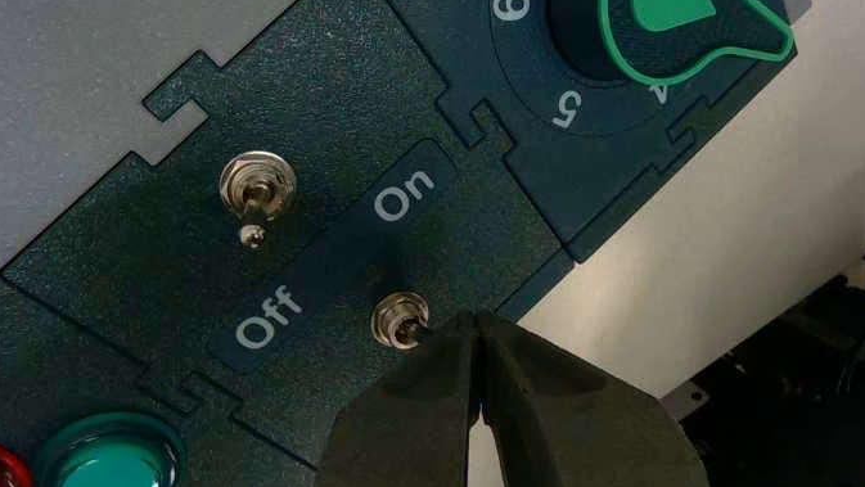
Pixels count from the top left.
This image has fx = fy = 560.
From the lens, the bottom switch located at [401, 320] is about 15 centimeters away.
